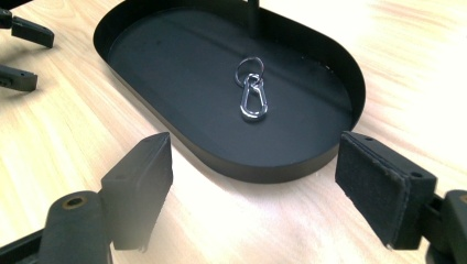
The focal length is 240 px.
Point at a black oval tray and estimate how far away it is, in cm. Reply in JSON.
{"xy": [174, 44], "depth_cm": 27.9}
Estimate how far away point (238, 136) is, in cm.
19.8
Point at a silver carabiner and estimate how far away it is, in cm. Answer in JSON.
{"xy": [251, 116], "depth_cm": 20.3}
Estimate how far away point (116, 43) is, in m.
0.293
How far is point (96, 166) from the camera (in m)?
0.196
